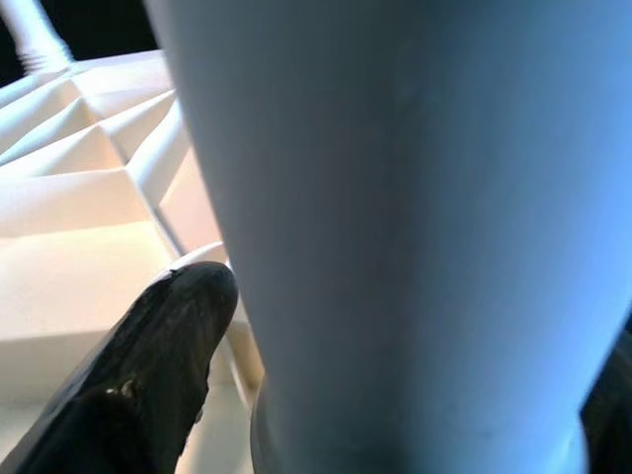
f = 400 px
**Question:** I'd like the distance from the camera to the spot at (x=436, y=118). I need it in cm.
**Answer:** It's roughly 4 cm from the lens.

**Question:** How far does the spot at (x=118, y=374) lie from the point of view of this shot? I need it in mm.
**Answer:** That's 59 mm.

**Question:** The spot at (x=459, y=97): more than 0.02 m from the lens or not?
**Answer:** yes

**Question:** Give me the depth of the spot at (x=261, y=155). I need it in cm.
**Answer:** The camera is 5 cm from the spot at (x=261, y=155).

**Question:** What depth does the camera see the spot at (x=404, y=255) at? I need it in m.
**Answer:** I'd say 0.05 m.

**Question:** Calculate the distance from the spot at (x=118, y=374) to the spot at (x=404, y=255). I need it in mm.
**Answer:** Roughly 45 mm.

